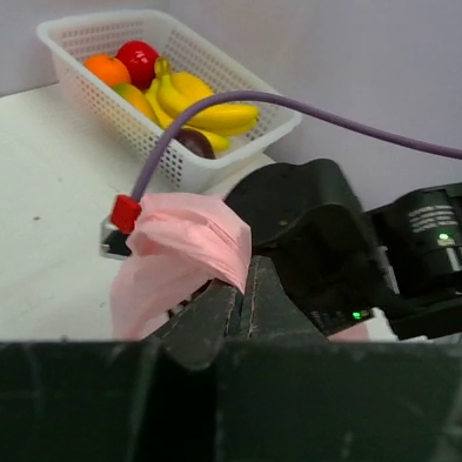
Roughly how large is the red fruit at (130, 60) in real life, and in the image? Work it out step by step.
Actual size ≈ 5.9 cm
Endpoints: (118, 54), (153, 71)
Size in the image = √((153 - 118)² + (71 - 54)²) = 39 px
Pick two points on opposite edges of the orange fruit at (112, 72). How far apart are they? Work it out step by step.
Actual size ≈ 6.5 cm
Endpoints: (91, 55), (126, 83)
Size in the image = √((126 - 91)² + (83 - 55)²) = 45 px
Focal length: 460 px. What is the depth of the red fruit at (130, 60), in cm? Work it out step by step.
Depth = focal length · actual size / size in the image = 460 · 5.9 / 39 = 69.6 cm
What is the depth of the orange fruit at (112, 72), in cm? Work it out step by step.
Depth = focal length · actual size / size in the image = 460 · 6.5 / 45 = 66.4 cm
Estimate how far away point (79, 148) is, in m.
0.655
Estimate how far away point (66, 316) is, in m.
0.483
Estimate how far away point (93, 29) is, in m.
0.716
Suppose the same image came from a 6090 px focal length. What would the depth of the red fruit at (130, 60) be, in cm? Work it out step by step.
Depth = focal length · actual size / size in the image = 6090 · 5.9 / 39 = 921.3 cm
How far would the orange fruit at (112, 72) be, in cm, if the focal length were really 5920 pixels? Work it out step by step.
Depth = focal length · actual size / size in the image = 5920 · 6.5 / 45 = 855.1 cm
